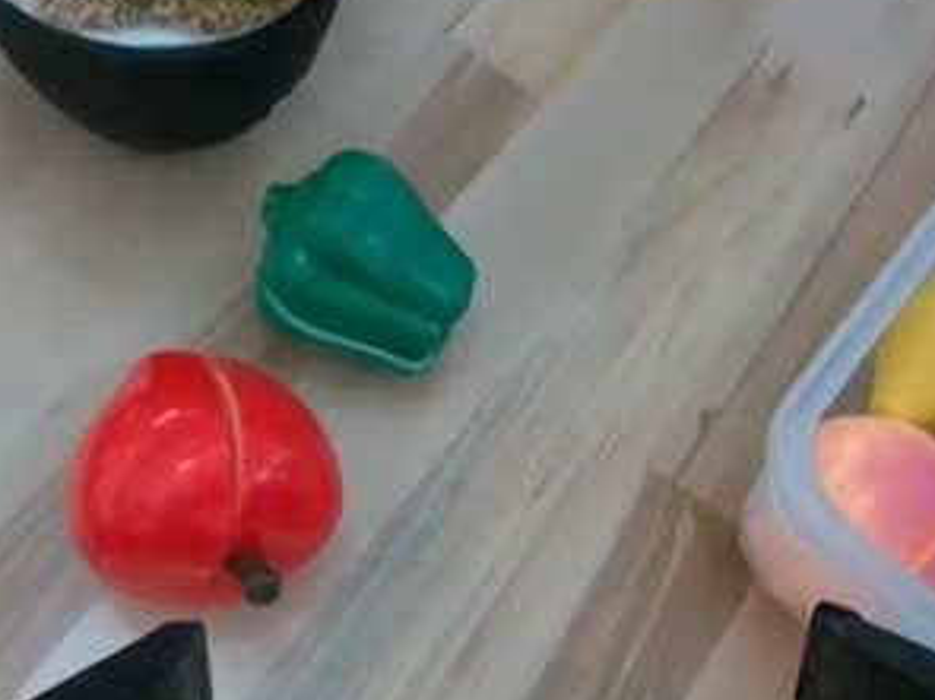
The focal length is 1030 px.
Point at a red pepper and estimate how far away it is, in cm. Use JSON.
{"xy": [207, 479], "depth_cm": 21.2}
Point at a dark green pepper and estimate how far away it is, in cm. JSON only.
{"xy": [366, 258], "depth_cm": 24.9}
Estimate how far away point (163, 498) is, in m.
0.210
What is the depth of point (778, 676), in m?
0.268
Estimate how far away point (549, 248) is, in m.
0.304
